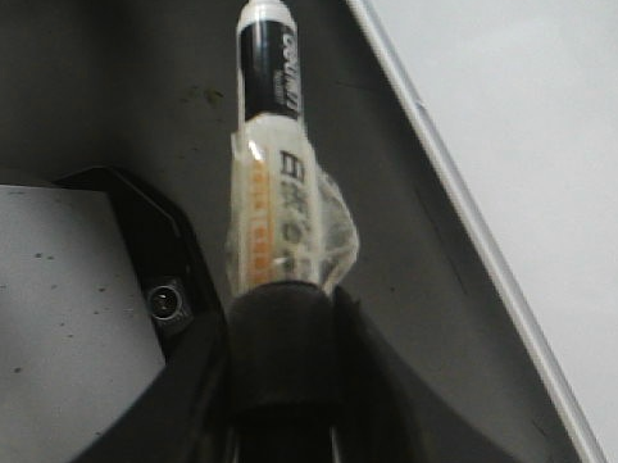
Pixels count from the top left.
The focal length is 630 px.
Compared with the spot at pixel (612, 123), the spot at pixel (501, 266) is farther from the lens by 86mm.
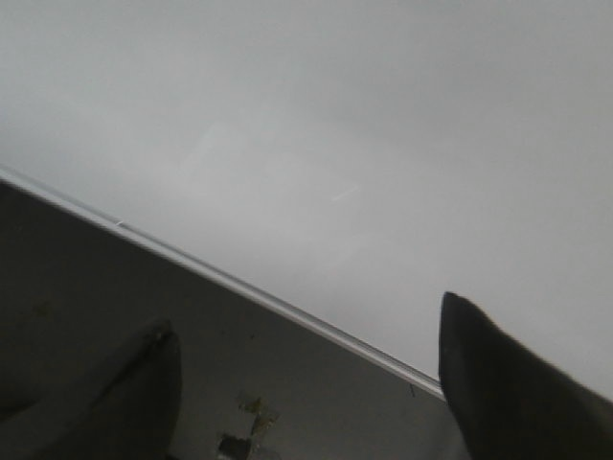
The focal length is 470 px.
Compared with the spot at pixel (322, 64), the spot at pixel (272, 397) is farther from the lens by 769mm.
